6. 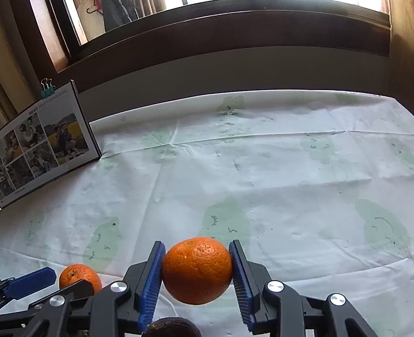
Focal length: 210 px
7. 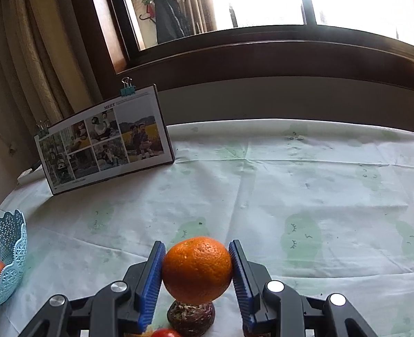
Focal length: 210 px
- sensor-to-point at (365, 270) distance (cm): 14.3
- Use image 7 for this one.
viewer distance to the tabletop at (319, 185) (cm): 25.0
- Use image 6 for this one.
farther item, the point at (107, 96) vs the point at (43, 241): point at (107, 96)
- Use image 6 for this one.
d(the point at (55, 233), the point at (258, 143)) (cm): 28.0
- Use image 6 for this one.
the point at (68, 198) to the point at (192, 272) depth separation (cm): 16.5
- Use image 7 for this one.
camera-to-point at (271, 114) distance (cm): 64.0
